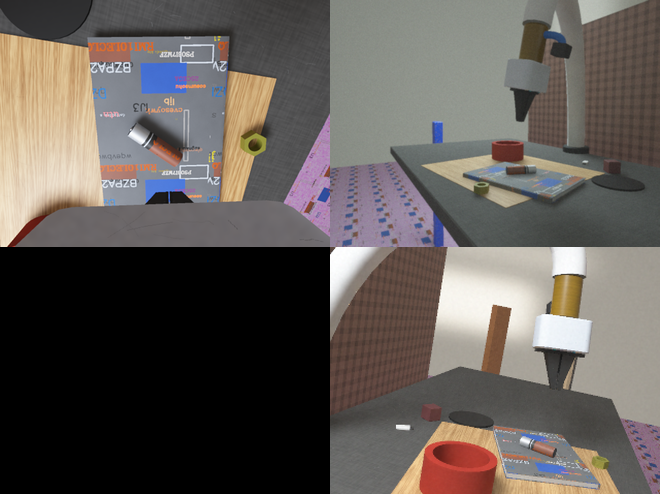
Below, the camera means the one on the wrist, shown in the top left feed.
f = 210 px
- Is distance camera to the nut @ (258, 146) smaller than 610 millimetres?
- yes
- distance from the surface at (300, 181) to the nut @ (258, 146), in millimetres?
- 1309 millimetres
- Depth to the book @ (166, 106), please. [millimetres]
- 240 millimetres
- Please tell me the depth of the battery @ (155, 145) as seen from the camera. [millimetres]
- 232 millimetres
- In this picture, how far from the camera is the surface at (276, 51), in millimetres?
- 239 millimetres
